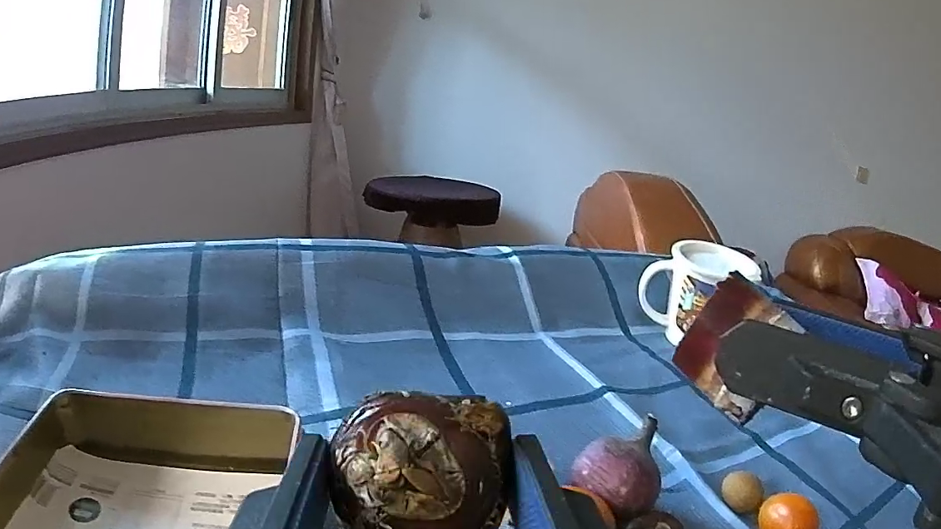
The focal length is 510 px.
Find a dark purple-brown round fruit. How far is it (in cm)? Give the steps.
Pixel: (420, 479)
Opposite edges: (328, 480), (508, 480)
Size in pixels = 508 - 328 = 180 px
Physical size ≈ 3.9 cm
Distance = focal length · physical size / size in pixels = 510 · 3.9 / 180 = 11.1 cm
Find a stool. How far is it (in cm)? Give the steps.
Pixel: (430, 205)
Opposite edges: (368, 207), (497, 216)
Size in pixels = √((497 - 368)² + (216 - 207)²) = 129 px
Physical size ≈ 56.9 cm
Distance = focal length · physical size / size in pixels = 510 · 56.9 / 129 = 225.0 cm
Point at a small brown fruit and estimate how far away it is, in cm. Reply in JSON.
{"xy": [740, 489], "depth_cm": 25.5}
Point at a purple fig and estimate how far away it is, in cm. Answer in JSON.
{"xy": [618, 471], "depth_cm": 24.0}
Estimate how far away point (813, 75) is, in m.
1.85
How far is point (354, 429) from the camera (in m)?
0.11
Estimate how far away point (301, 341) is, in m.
0.40
